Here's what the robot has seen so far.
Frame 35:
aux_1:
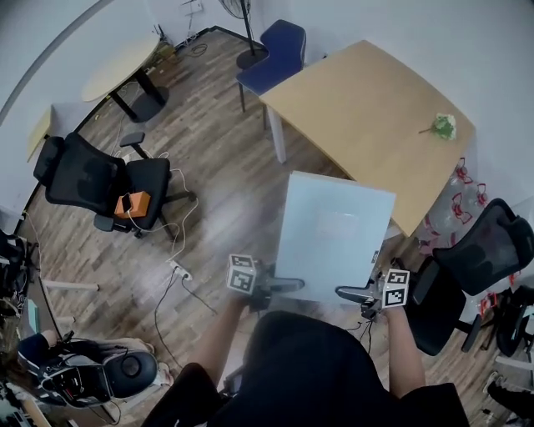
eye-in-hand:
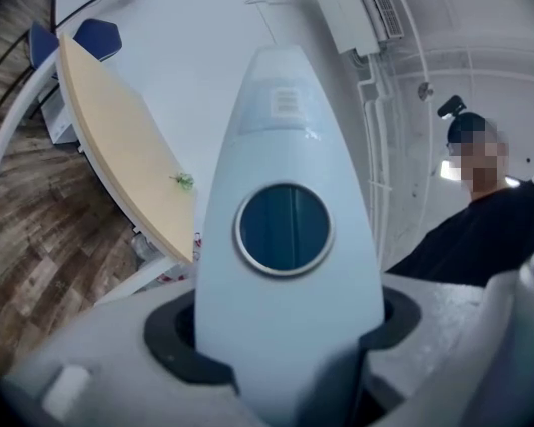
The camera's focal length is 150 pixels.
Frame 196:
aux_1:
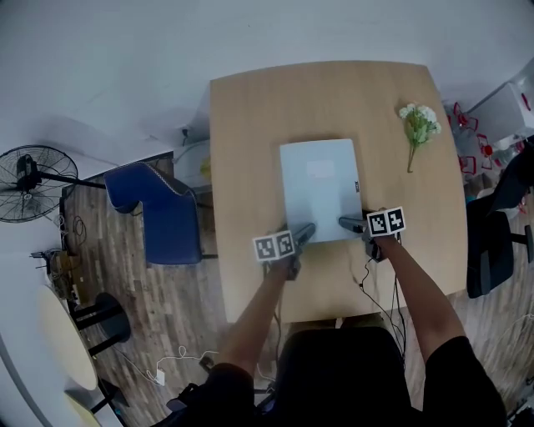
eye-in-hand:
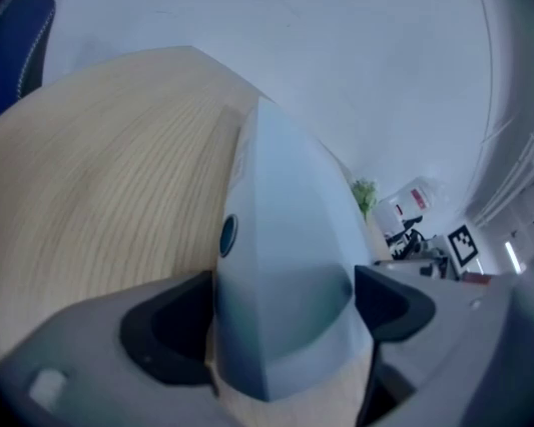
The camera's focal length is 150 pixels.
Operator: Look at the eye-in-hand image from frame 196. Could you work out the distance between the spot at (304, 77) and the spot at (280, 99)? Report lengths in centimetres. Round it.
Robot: 12
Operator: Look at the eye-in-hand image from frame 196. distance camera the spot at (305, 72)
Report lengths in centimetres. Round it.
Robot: 39
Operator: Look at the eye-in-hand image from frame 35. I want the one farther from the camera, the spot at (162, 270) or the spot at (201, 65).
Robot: spot at (201, 65)
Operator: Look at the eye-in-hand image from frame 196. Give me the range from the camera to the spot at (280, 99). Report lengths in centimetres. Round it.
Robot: 48
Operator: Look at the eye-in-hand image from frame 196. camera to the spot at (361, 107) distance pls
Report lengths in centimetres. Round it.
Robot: 47
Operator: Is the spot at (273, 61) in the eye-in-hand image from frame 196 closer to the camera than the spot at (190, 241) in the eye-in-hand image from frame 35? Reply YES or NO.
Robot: YES
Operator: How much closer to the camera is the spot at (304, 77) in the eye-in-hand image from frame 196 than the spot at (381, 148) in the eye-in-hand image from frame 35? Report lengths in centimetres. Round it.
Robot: 123
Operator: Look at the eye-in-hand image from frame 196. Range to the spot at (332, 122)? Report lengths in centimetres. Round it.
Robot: 54
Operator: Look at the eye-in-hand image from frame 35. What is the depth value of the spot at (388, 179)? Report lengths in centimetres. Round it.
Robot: 192
